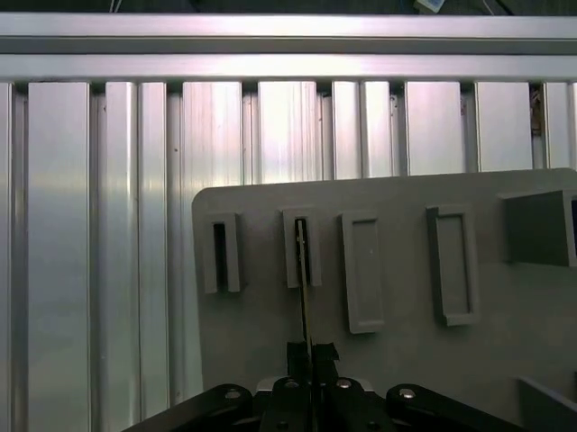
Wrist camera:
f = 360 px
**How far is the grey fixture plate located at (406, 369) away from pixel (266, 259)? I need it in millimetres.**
90

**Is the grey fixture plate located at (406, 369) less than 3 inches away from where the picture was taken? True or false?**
False.

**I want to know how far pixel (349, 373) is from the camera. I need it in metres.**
0.179

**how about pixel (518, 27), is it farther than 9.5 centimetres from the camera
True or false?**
True.

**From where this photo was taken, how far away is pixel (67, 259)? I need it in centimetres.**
18.3

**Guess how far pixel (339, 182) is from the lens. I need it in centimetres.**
18.2

